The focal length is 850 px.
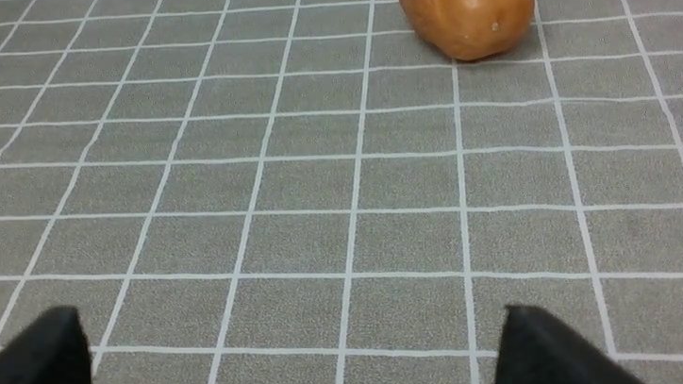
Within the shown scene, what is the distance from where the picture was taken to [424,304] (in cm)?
32.9

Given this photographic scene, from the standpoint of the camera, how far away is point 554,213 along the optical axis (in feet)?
1.189

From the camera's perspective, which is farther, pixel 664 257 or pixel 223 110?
pixel 223 110

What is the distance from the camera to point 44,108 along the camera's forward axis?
0.462m

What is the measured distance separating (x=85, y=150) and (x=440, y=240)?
19.0 centimetres

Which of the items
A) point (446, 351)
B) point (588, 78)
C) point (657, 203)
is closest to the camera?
point (446, 351)

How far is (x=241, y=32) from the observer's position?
510mm

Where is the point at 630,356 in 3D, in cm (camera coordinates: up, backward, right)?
(-5.6, -30.5, 9.8)

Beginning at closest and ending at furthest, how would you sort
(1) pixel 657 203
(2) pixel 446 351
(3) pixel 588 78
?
(2) pixel 446 351
(1) pixel 657 203
(3) pixel 588 78

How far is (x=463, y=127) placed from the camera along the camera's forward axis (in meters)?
0.415

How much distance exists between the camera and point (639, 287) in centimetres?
32.9

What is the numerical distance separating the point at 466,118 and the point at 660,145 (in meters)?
0.087

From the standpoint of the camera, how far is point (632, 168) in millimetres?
381

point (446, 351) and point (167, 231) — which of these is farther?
point (167, 231)

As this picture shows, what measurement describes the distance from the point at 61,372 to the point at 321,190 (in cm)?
28.6

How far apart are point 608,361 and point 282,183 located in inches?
11.69

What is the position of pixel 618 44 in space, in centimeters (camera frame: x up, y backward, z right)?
(7.8, -46.0, 14.5)

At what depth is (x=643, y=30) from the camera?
1.543 feet

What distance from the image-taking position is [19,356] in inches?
3.82

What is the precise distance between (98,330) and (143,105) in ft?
0.535

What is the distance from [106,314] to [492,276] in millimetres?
153

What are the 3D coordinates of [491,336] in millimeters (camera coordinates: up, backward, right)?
(-52, -315, 54)

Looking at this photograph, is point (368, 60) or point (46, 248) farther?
point (368, 60)
